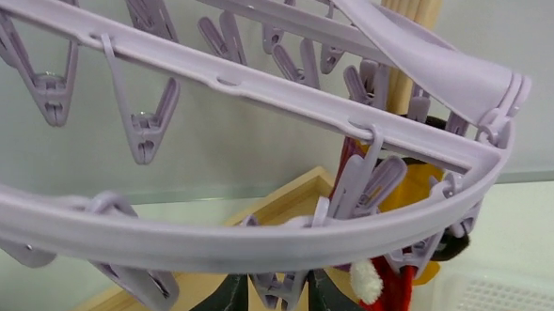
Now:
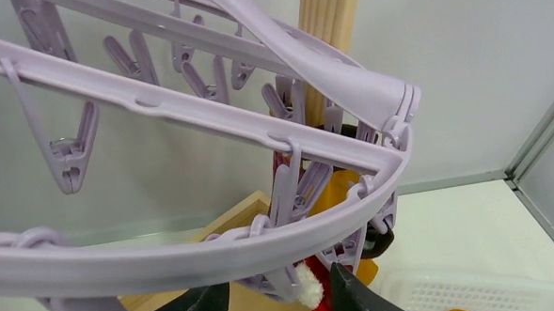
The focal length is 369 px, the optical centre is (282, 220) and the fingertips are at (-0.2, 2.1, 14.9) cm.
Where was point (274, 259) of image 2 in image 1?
[335, 255]
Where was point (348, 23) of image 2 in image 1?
out of view
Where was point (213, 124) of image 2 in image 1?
[291, 106]
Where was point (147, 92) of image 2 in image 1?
[229, 70]
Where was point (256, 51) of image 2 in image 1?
[347, 34]
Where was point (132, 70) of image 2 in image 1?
[222, 51]
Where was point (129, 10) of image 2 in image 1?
out of view
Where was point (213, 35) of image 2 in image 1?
[302, 16]
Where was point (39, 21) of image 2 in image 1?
[143, 0]
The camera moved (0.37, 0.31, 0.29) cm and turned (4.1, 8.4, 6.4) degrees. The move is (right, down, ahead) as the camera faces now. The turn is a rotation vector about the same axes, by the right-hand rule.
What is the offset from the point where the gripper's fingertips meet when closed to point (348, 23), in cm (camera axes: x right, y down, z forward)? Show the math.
Match in image 1: out of view, so can't triangulate
Estimated depth ≈ 29.7 cm
Right of the camera ≈ 5.4 cm
Down from the camera ≈ -16.0 cm
Offset = (right, down, depth) - fingertips = (5.4, -16.0, 29.7) - (-0.2, 2.1, 14.9) = (5.6, -18.1, 14.8) cm
Between the fingers? no
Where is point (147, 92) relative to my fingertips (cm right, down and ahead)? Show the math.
Match in image 1: (229, 70)
Lens distortion: small, but the point shifts too little to triangulate reliably
Estimated depth ≈ 16.0 cm
Right of the camera = (x - centre x) * depth / focal length = (147 - 282) * 16.0 / 369 = -5.9 cm
Down from the camera = (y - centre y) * depth / focal length = (92 - 220) * 16.0 / 369 = -5.6 cm
Offset = (right, down, depth) - fingertips = (-5.9, -5.6, 16.0) - (-0.2, 2.1, 14.9) = (-5.7, -7.7, 1.1) cm
Between the fingers? no
